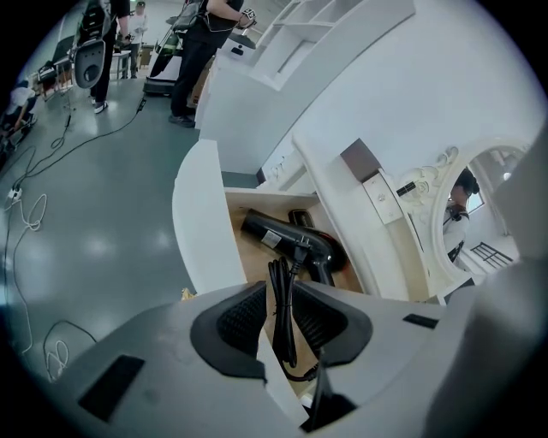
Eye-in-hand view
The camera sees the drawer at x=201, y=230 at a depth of 0.107 m.
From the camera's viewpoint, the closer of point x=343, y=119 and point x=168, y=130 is point x=343, y=119.
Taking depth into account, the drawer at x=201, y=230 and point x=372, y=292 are 0.273 m apart.
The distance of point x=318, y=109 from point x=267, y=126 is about 0.354 m.
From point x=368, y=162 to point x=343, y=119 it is 0.401 m.
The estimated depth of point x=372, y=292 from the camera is 0.179 m.
